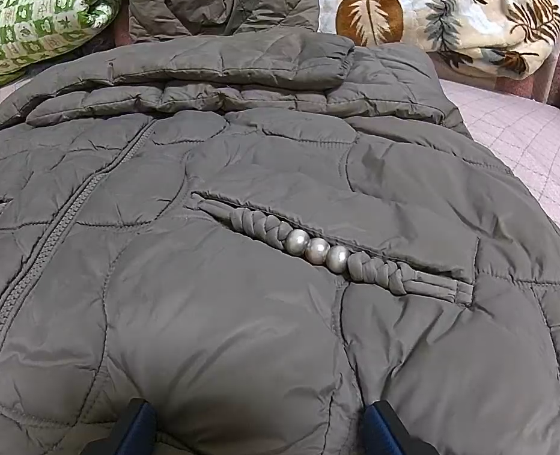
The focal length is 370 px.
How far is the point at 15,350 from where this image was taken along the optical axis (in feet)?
0.359

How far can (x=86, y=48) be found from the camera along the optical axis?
2.045ft

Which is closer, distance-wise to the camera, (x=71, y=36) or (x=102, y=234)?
(x=102, y=234)

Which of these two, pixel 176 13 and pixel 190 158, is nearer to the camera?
pixel 190 158

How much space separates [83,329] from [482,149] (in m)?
0.262

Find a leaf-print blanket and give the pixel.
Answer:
(434, 9)

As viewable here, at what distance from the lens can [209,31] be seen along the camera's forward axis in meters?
0.527

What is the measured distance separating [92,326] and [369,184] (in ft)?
0.490

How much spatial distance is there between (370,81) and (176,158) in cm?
18.7

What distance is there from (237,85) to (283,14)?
272 mm

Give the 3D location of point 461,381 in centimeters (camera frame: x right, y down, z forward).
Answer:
(6.1, 4.7, 10.3)

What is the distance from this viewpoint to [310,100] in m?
0.294

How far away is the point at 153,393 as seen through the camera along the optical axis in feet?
0.334

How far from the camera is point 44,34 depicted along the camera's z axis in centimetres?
51.1

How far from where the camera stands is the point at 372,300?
13.4cm

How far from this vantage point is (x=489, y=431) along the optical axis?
3.47 inches

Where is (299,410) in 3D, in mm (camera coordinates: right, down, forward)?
(6, 54, 99)

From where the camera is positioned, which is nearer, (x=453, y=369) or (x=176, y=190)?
(x=453, y=369)
